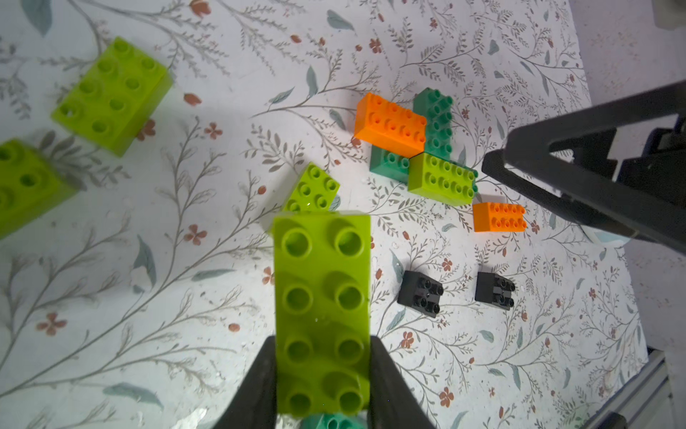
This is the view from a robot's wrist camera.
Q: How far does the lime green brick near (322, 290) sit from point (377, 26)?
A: ~28.6 cm
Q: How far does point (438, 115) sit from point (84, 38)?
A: ~27.8 cm
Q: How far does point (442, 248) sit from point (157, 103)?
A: ~28.4 cm
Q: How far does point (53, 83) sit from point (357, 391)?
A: ~23.4 cm
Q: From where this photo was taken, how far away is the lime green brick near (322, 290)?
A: ~7.7 cm
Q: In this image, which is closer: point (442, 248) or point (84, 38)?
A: Point (84, 38)
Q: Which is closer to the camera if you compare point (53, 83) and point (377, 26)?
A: Point (53, 83)
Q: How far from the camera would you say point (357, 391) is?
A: ~7.6 cm
